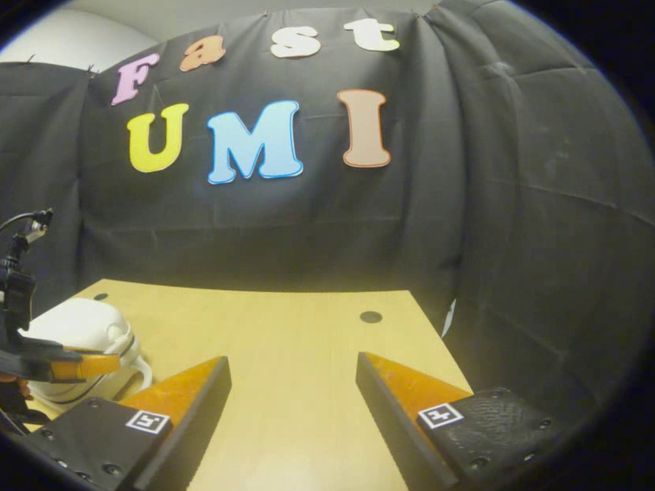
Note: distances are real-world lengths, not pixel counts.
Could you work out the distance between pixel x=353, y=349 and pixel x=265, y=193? 612mm
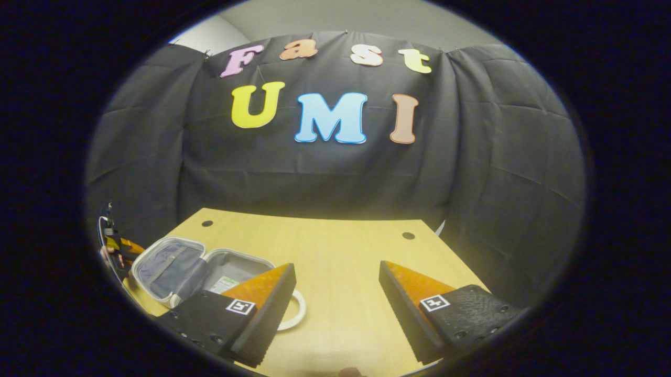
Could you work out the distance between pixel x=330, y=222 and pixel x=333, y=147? 409mm
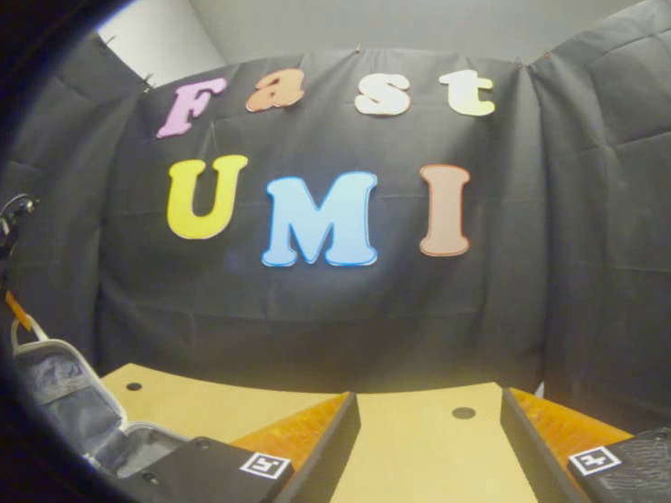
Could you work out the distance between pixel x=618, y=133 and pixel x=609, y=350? 678mm
